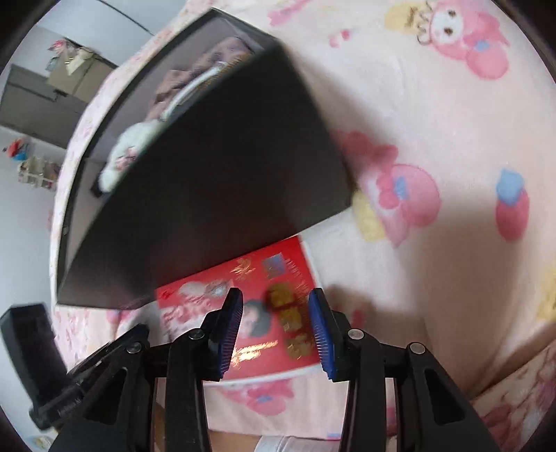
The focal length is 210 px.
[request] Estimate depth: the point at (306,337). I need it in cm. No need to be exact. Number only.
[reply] 12
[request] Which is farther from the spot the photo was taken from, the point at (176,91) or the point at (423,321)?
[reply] point at (176,91)
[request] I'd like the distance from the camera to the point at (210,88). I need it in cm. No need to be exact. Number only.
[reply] 4
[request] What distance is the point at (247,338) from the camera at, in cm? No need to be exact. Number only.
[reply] 13
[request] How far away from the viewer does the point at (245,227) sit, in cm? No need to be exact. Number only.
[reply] 11
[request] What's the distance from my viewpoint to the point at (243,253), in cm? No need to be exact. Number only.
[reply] 14
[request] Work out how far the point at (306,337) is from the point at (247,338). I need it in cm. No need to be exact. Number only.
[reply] 4
